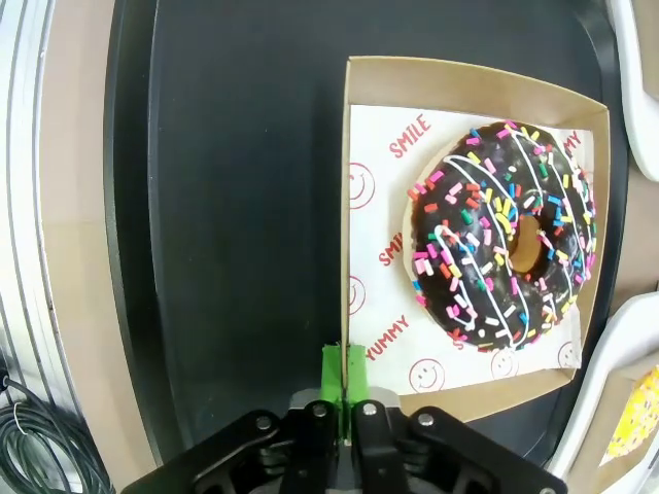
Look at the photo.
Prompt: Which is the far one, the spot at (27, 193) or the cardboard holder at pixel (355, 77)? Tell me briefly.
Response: Looks like the spot at (27, 193).

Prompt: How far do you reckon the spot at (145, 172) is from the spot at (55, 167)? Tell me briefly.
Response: approx 0.043 m

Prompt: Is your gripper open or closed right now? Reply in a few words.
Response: Closed, or nearly so

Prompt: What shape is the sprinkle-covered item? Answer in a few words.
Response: A ring

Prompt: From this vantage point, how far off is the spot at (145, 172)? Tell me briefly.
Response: It's about 0.130 m away.

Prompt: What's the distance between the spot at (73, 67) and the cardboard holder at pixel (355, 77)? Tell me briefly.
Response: Roughly 0.113 m.

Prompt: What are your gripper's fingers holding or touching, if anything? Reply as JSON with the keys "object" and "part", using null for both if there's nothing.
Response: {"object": "cardboard box", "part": "side wall"}

